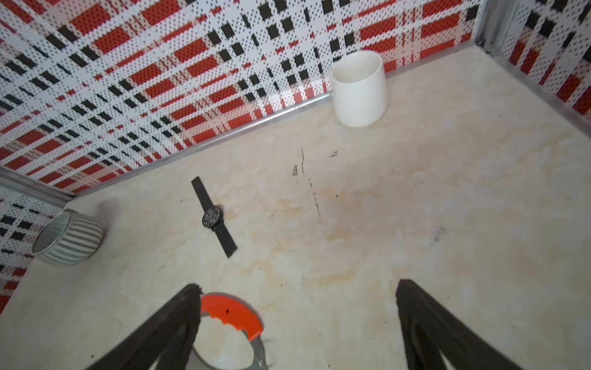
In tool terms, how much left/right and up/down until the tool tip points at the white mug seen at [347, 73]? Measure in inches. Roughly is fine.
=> right: 3, up: 3
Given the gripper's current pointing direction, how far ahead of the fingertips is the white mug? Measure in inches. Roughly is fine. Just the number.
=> 14
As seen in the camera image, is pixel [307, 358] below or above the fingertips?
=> below
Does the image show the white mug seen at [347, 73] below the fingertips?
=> no
